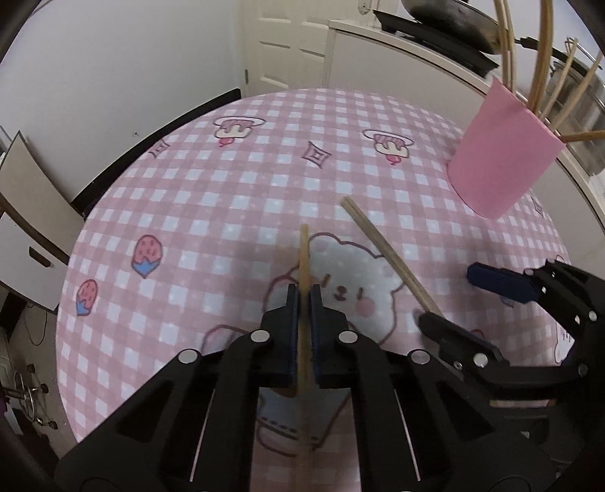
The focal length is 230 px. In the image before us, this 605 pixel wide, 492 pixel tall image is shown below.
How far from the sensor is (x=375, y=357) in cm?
6.6

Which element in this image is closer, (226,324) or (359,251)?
(226,324)

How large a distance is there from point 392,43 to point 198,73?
1282 mm

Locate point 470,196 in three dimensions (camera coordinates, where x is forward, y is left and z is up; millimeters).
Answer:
(168, -148, 32)

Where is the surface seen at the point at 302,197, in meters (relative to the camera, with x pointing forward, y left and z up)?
(0.163, 0.001, 0.025)

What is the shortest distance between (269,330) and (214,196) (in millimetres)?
111

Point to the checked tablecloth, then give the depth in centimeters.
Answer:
(188, 197), 15.8 centimeters

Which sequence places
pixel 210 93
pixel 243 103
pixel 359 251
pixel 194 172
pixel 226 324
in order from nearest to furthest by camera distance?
pixel 226 324, pixel 359 251, pixel 194 172, pixel 243 103, pixel 210 93

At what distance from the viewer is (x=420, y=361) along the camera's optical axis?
0.201 ft

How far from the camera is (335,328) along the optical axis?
86mm

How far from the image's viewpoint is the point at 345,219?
156 mm

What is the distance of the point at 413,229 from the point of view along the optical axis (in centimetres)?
15.6

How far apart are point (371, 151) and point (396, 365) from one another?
176 mm

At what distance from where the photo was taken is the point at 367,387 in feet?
0.177

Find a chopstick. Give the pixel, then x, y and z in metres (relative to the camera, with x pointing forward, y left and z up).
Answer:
(303, 265), at (0.136, 0.000, -0.018)

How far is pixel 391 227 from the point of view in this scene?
155 mm

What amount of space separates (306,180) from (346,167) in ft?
0.124

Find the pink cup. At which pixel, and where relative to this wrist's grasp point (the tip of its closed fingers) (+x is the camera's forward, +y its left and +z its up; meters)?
[498,162], offset (-0.002, -0.151, 0.090)

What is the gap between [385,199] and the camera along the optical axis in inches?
6.59

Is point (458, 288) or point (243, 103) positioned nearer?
point (458, 288)
